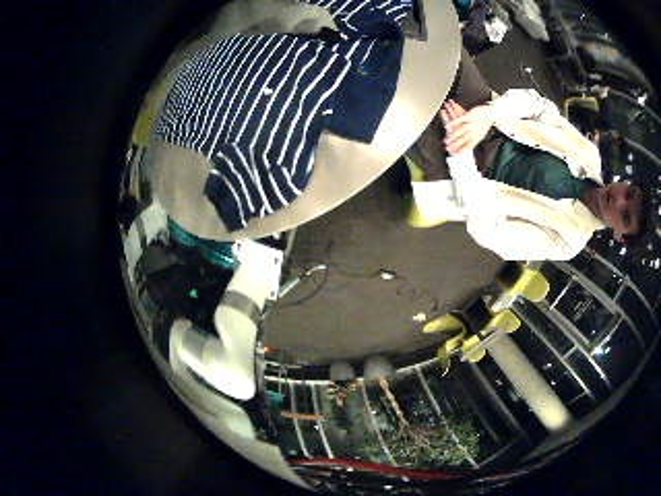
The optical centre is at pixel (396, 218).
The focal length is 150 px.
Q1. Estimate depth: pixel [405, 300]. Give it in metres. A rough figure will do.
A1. 1.65 m

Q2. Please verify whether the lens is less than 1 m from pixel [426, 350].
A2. No

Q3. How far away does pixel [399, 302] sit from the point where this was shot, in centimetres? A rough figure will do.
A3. 164 cm

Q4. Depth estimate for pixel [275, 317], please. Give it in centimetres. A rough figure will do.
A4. 123 cm

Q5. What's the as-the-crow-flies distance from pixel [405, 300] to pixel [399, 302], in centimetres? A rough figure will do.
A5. 8 cm

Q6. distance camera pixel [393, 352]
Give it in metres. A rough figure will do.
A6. 2.24 m

